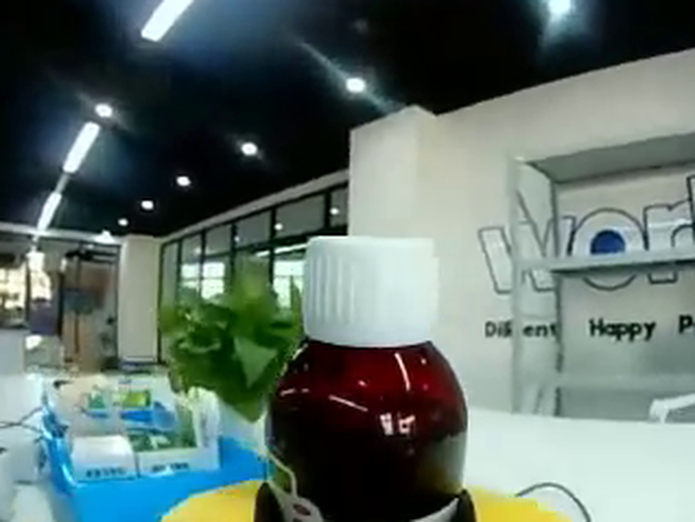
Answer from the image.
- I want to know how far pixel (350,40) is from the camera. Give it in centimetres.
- 281 cm
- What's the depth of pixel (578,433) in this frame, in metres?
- 0.78 m
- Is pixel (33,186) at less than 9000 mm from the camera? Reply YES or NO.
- YES
